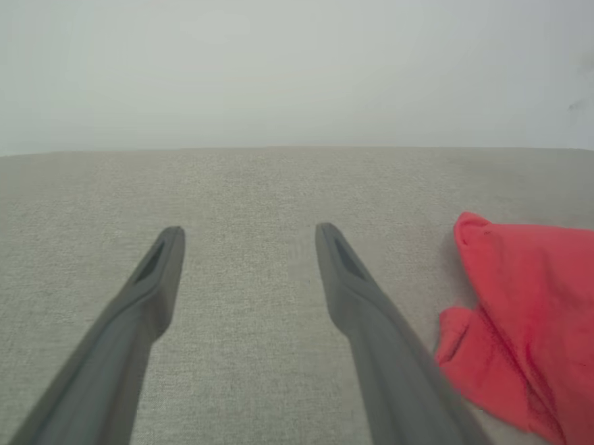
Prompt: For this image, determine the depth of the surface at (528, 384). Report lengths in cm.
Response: 21.2 centimeters

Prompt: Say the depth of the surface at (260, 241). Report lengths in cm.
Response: 30.3 centimeters

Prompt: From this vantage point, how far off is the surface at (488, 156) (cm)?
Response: 50.0 centimeters

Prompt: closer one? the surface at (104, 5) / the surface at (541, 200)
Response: the surface at (541, 200)

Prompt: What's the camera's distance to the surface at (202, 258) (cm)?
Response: 27.9 centimeters

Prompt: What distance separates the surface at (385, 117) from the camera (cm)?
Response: 66.5 centimeters

